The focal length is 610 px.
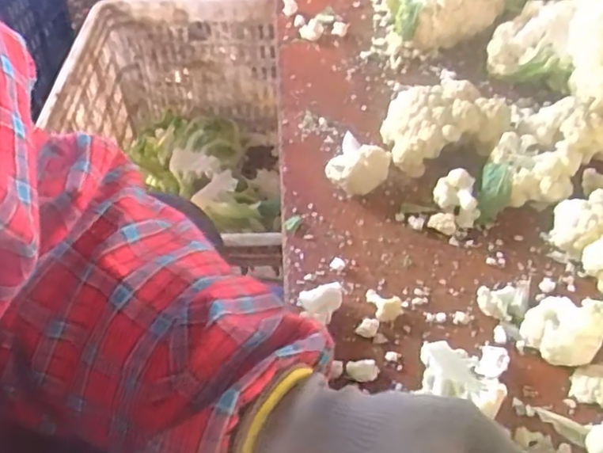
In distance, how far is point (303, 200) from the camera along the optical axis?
20.98 inches

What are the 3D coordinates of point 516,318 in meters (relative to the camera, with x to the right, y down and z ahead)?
(0.152, 0.065, 0.435)

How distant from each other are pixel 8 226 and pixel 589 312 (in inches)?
13.19

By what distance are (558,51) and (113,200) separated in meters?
0.473

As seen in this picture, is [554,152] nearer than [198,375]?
No

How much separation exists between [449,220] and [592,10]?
0.856ft

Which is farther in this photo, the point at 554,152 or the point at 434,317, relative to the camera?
the point at 554,152

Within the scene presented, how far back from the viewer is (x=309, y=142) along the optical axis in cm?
58.9

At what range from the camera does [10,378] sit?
283mm

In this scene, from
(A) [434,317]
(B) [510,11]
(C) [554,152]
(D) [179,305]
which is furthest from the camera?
(B) [510,11]

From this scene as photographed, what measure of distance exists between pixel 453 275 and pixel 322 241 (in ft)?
0.346

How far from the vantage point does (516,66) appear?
619mm

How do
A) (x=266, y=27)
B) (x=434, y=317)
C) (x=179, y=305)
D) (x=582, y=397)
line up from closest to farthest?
(x=179, y=305), (x=582, y=397), (x=434, y=317), (x=266, y=27)

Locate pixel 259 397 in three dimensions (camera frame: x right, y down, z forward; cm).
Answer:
(-1.6, 6.4, 23.0)

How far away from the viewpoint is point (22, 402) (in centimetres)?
29.3

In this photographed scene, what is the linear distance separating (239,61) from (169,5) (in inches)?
5.59

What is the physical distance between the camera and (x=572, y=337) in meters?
0.382

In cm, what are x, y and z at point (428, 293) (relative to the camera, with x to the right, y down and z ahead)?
(9.5, 5.0, 46.1)

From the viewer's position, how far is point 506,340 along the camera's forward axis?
1.401 ft

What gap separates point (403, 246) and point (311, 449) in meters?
0.292

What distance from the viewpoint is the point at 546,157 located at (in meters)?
0.505

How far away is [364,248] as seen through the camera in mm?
491

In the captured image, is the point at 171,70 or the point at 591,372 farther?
the point at 171,70
